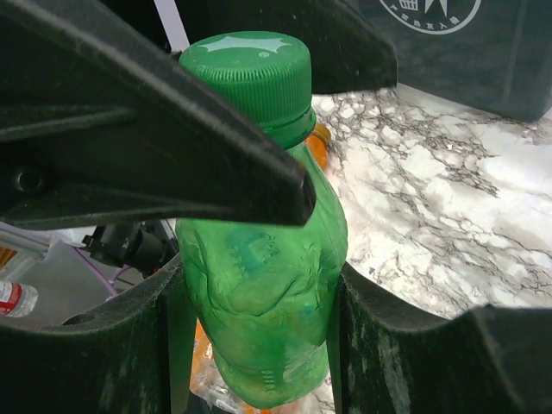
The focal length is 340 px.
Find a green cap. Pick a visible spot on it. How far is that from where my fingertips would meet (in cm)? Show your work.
Where the fingertips would meet: at (265, 253), depth ≈ 14.9 cm
Green cap: at (260, 69), depth ≈ 6.4 cm
Ahead = object depth - fingertip depth = 6.4 - 14.9 = -8.5 cm
Right of the fingertips ≈ 0.2 cm
Down from the fingertips ≈ -4.6 cm
Distance = sqrt(ahead^2 + right^2 + down^2) = sqrt((-8.5)^2 + 0.2^2 + (-4.6)^2) = 9.7 cm
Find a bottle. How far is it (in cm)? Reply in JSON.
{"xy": [261, 282], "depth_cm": 8.9}
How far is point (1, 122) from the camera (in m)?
0.07
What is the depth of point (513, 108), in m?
0.40
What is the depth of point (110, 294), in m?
0.60
